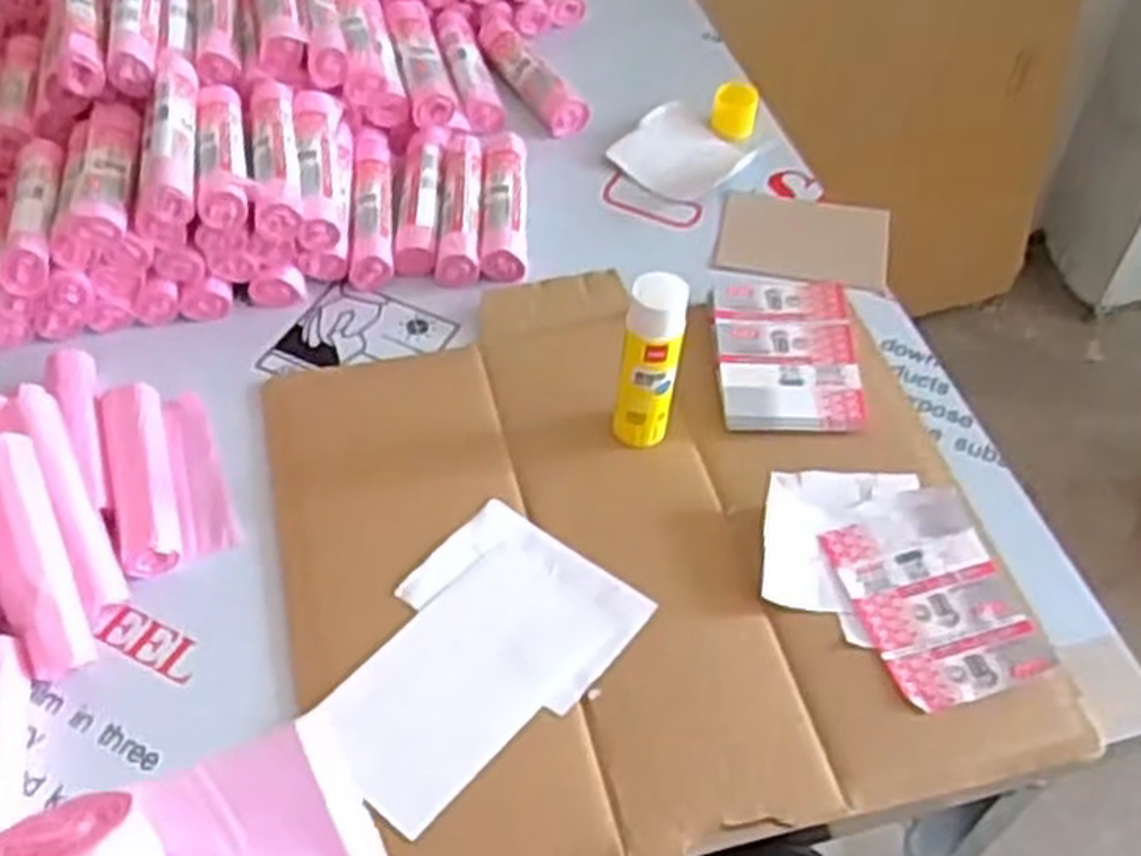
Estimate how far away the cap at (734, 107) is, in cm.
80.6
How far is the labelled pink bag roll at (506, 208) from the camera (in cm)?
73.6
